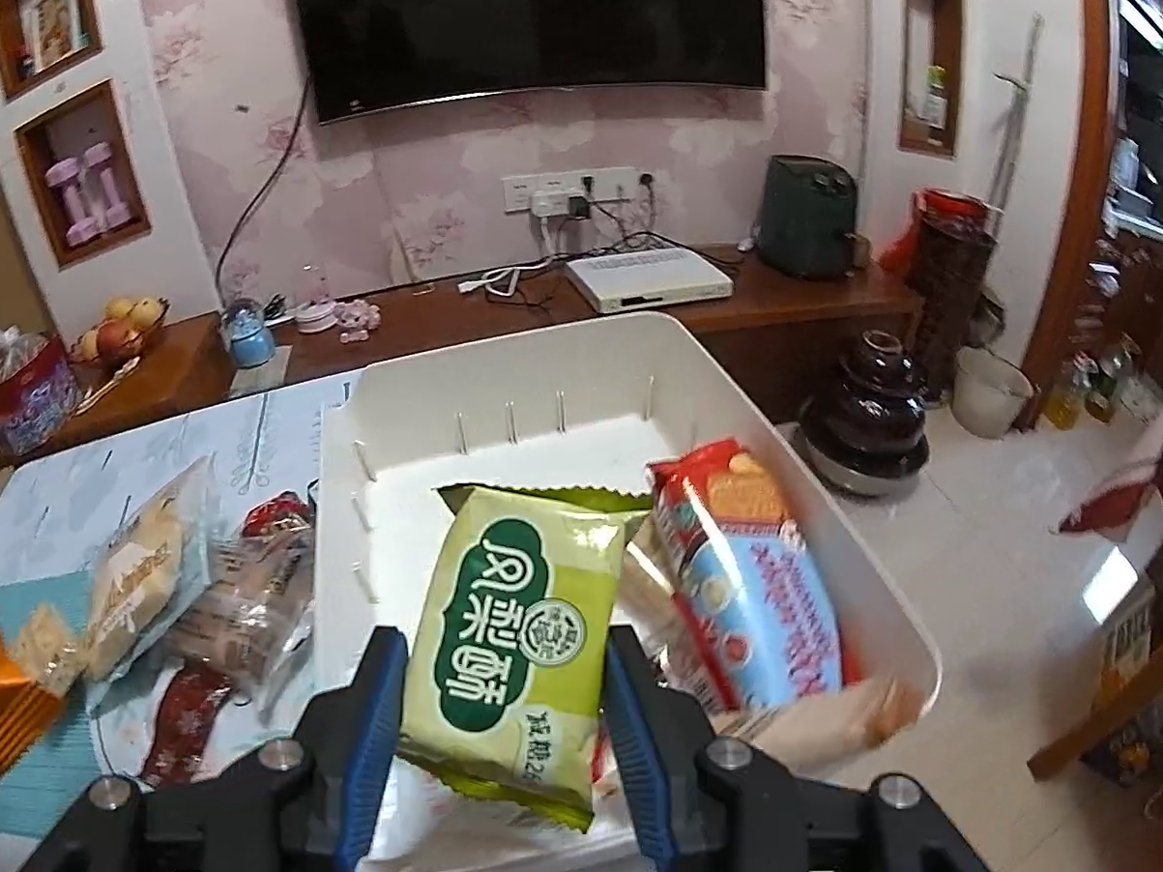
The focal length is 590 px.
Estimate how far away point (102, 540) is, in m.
0.420
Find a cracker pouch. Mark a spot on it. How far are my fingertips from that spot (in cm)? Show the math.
Where the fingertips would meet: pixel (506, 650), depth ≈ 12.9 cm
Cracker pouch: pixel (502, 691), depth ≈ 10.9 cm
Ahead = object depth − fingertip depth = 10.9 − 12.9 = -2.0 cm
Right of the fingertips ≈ -0.1 cm
Down from the fingertips ≈ 0.3 cm
Distance = √(ahead² + right² + down²) = √((-2.0)² + (-0.1)² + 0.3²) = 2.0 cm
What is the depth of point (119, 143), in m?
0.955
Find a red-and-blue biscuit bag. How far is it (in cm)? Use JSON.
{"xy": [754, 604], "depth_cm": 24.9}
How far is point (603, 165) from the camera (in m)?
1.286
